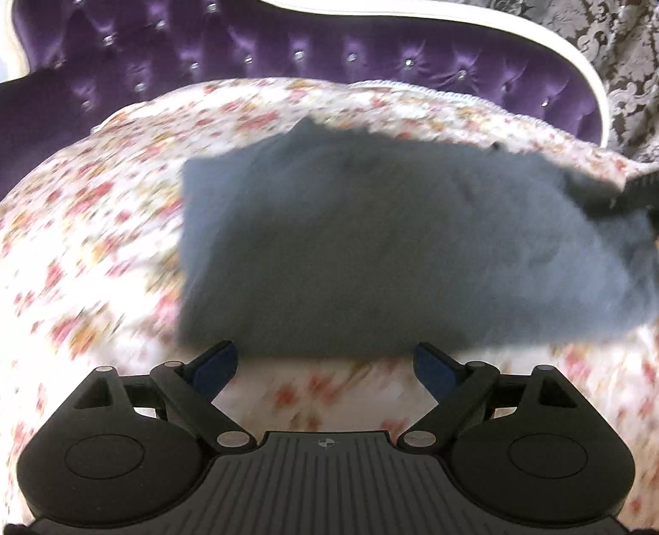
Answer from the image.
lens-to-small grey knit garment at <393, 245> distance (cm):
20
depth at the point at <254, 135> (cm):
30
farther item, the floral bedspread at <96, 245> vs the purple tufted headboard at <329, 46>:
purple tufted headboard
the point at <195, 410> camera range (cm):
7
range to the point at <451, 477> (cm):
5
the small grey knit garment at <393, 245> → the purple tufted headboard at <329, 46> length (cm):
43
